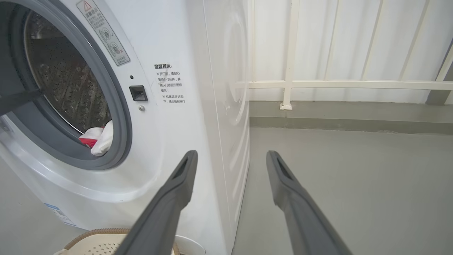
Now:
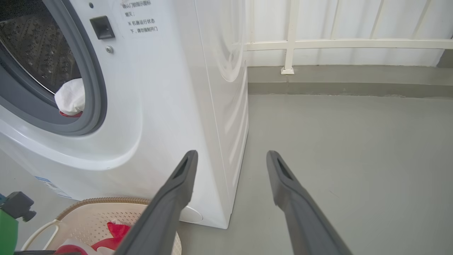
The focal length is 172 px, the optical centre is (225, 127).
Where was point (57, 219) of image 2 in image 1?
[65, 248]
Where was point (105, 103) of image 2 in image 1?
[130, 145]
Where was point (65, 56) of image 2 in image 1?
[89, 94]
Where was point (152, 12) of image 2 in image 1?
[182, 91]
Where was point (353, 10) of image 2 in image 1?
[343, 55]
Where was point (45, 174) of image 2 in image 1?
[57, 203]
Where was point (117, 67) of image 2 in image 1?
[146, 120]
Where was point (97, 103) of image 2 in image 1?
[123, 145]
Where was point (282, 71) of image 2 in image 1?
[281, 107]
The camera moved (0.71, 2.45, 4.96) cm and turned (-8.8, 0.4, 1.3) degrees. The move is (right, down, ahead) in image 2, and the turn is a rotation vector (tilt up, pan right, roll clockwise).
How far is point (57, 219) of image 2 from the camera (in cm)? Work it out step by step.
Match in image 1: (65, 248)
Lens distortion: too large to triangulate
Estimated depth ~ 35.6 cm
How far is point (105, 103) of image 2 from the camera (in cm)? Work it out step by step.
Match in image 1: (130, 145)
Lens distortion: small
Without the rotation = (130, 145) rotated by (8.8, -0.4, -1.3) degrees = (129, 121)
Parallax in x = 129 - 105 = 24 px
Pixels from centre = 129 - 225 = -96 px
Depth = (focal length * move right - pixels from centre * move ahead) / parallax = (172 * 0.71 - (-96) * 4.96) / 24 = (122.12 - (-476.16)) / 24 = 598.28 / 24 = 24.9 cm
